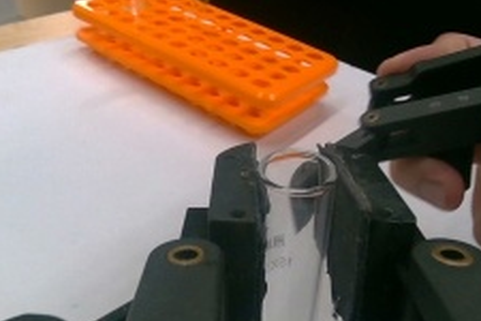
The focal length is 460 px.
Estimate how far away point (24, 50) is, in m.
0.461
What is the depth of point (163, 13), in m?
0.467
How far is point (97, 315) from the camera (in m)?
0.238
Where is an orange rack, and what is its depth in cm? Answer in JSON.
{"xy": [242, 71], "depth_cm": 38.7}
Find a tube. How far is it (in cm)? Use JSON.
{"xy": [291, 210], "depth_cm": 8.4}
